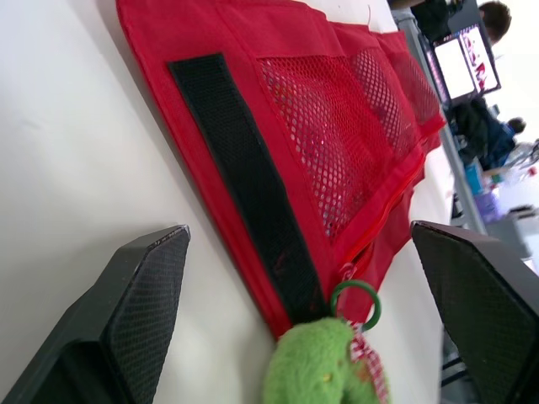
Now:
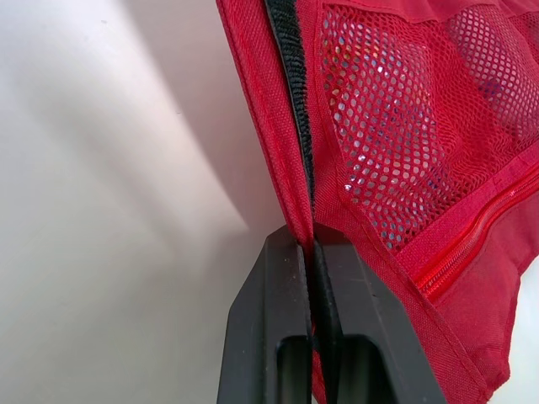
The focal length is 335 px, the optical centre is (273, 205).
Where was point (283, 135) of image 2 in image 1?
moved
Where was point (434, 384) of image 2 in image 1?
on the gripper
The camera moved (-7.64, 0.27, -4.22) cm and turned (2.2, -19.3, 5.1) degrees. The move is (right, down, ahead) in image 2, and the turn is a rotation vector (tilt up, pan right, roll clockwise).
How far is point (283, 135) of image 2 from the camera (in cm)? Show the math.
In image 1: it moved, so can't triangulate
Depth ≈ 7.6 cm
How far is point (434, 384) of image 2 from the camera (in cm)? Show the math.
In image 1: it moves with the camera, so can't triangulate
Depth ≈ 5.5 cm
